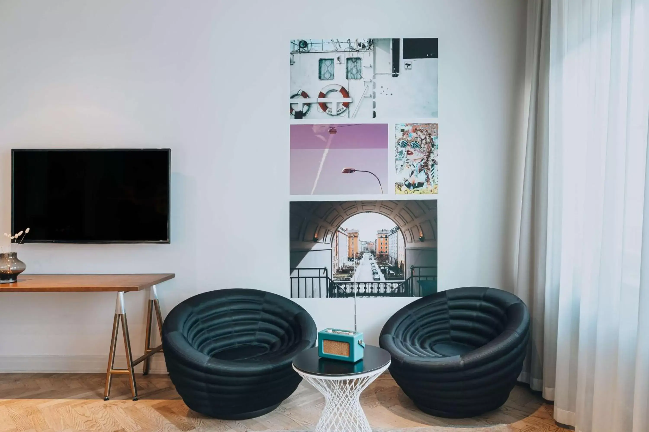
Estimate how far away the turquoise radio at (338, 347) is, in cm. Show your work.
Opposite edges: (317, 340), (364, 347)
Physical span ≈ 25.0 cm
Span in pixels = sqrt((364 - 317)^2 + (347 - 340)^2) = 48 px
Focal length ≈ 450 px
Depth = focal length * physical span / span in pixels = 450 * 25.0 / 48 = 234.4 cm
